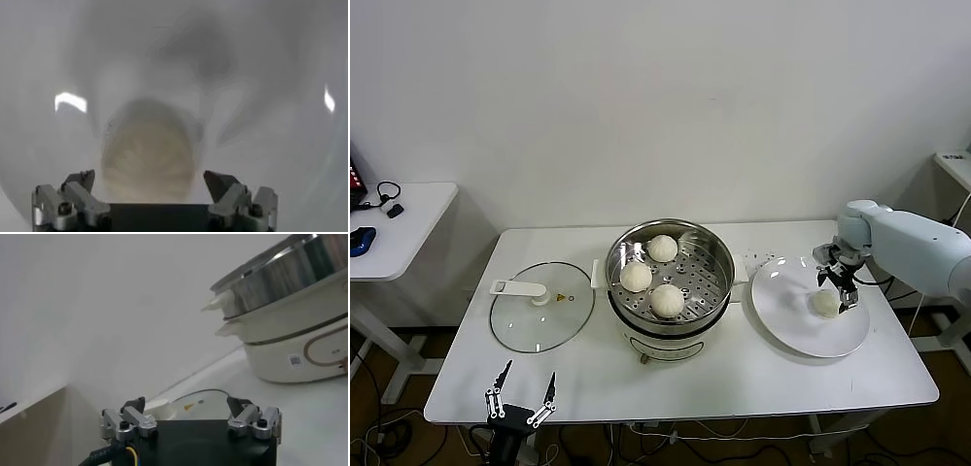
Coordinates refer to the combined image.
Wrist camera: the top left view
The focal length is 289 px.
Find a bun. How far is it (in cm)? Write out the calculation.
Position in the image: (149, 156)
Endpoints: (103, 155), (193, 155)
Apparent size = 193 − 103 = 90 px
Real size ≈ 8.0 cm
Distance from the camera = focal length × real size / apparent size = 289 × 8.0 / 90 = 25.7 cm
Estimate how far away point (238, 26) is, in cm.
23.4
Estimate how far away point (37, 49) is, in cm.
23.4
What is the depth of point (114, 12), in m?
0.23
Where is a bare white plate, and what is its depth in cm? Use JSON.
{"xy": [274, 59], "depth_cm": 23.9}
